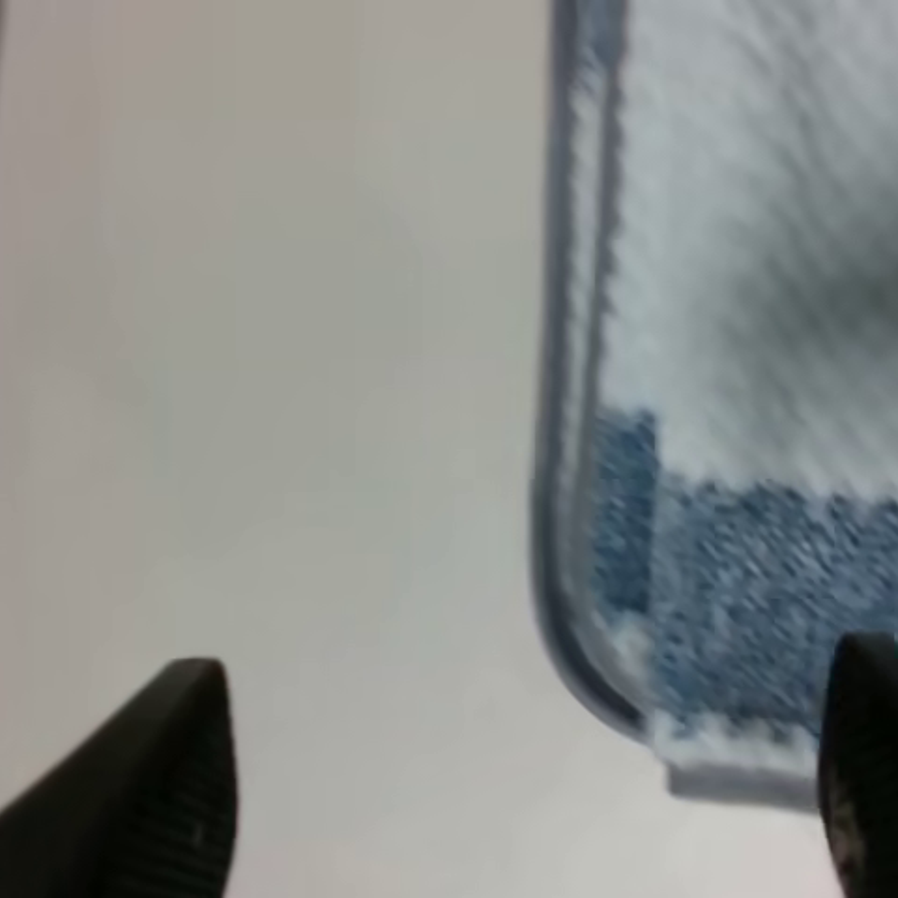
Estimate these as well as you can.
**Question:** Relative to my fingertips, how far to the side is the towel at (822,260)?
(A) left 5.5 cm (B) right 5.5 cm
**Answer:** (B) right 5.5 cm

**Question:** What distance is the towel from the camera at?
(A) 43.1 cm (B) 19.5 cm (C) 28.9 cm
**Answer:** (B) 19.5 cm

**Question:** Relative to the claw's center line in the wrist camera, how far up or down is the towel?
(A) down 3.0 cm (B) up 3.0 cm
**Answer:** (B) up 3.0 cm

